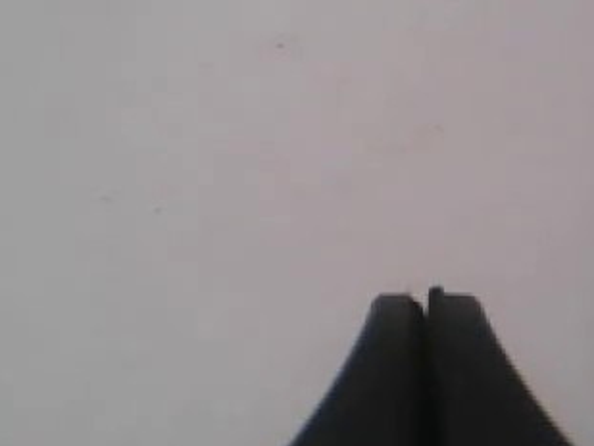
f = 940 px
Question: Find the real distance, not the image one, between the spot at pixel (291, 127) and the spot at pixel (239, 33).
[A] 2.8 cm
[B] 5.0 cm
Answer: [B] 5.0 cm

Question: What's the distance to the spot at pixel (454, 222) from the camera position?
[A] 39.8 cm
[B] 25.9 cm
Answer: [B] 25.9 cm

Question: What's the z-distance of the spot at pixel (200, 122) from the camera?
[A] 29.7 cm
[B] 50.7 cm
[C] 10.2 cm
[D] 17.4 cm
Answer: [A] 29.7 cm

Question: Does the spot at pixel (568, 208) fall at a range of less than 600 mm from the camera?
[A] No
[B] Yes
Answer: [B] Yes

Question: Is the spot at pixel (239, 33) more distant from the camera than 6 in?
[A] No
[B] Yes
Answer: [B] Yes

